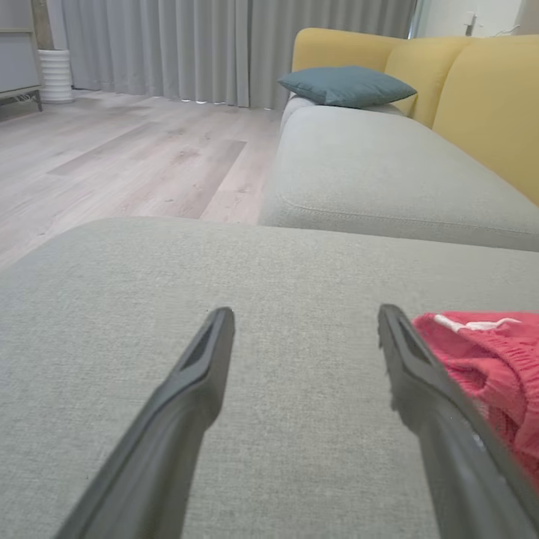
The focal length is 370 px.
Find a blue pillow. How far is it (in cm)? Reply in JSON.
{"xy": [345, 84], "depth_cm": 157.0}
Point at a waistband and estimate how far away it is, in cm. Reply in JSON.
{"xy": [498, 374], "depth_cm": 18.4}
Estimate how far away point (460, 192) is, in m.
0.69
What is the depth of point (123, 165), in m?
1.69
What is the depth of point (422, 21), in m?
2.82
